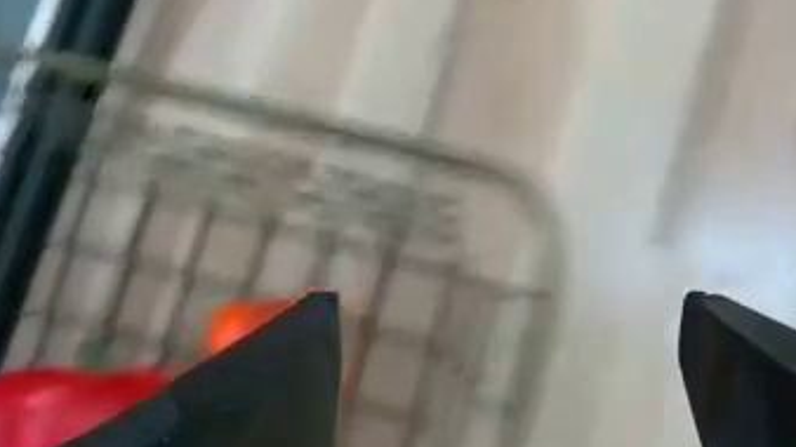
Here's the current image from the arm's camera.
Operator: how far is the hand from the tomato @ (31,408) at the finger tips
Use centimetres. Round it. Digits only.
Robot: 19
